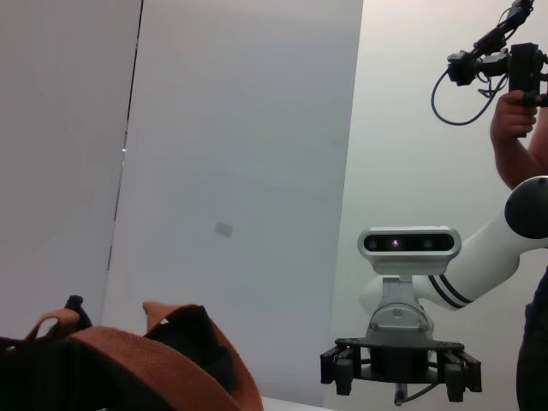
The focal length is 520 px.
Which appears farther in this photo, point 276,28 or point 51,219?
point 276,28

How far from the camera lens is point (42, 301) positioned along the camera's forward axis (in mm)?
816

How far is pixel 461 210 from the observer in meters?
1.113

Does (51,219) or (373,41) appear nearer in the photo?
(51,219)

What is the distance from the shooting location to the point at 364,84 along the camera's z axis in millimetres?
1179

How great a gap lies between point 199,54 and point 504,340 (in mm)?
927

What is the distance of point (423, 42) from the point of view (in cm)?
114.9

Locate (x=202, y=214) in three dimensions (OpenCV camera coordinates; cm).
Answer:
(-12.1, 1.2, 95.7)

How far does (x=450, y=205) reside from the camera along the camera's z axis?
3.668ft

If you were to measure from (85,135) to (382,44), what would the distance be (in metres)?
0.682

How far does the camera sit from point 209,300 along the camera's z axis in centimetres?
94.0

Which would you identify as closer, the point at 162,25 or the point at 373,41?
the point at 162,25

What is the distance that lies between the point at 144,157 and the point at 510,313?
0.894 m

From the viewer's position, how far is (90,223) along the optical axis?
2.988 feet

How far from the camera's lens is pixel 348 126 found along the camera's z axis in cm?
94.1

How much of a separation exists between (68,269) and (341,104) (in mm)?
551

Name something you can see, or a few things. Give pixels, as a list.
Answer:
- person (523, 128)

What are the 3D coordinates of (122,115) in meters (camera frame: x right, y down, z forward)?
(-0.270, -0.171, 0.967)
